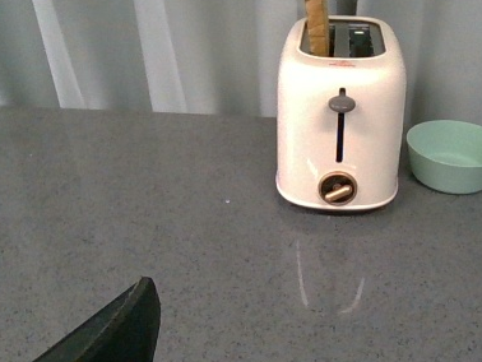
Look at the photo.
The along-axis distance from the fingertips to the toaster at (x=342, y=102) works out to 36.0 cm.
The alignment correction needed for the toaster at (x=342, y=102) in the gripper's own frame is 1.9 cm to the right and 9.0 cm down.
